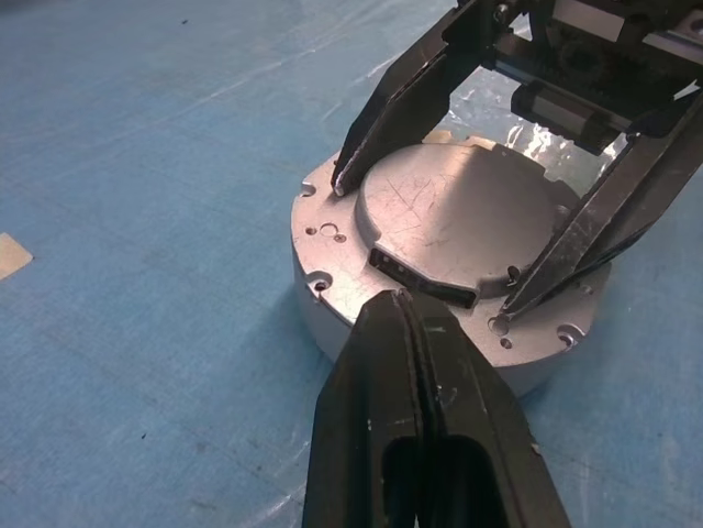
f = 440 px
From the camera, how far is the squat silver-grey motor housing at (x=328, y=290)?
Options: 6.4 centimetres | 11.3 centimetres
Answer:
11.3 centimetres
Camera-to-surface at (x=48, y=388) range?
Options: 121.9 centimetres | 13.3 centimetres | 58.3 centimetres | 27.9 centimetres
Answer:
13.3 centimetres
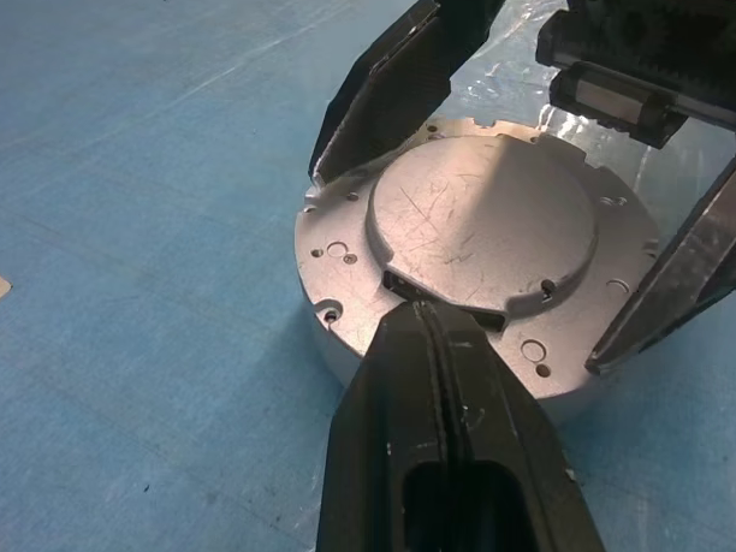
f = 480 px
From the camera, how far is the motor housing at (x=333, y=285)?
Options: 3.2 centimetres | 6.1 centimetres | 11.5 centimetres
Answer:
11.5 centimetres
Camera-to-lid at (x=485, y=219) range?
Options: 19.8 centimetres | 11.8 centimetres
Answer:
11.8 centimetres
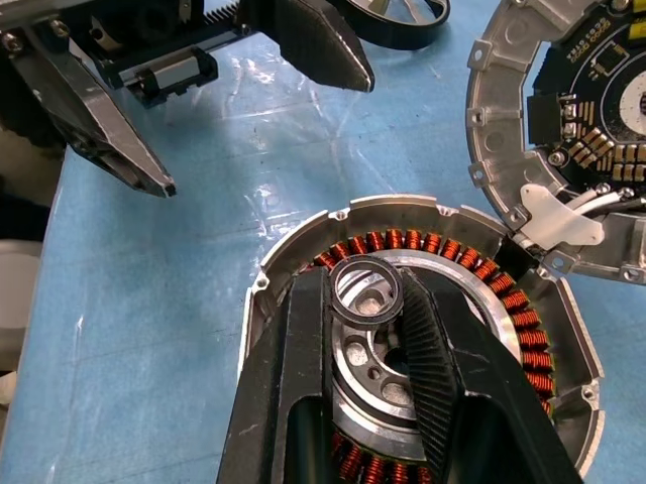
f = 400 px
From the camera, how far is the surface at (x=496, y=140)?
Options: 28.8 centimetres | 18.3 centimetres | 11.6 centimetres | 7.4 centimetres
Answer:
11.6 centimetres
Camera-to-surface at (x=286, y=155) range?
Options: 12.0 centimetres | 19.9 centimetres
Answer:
19.9 centimetres
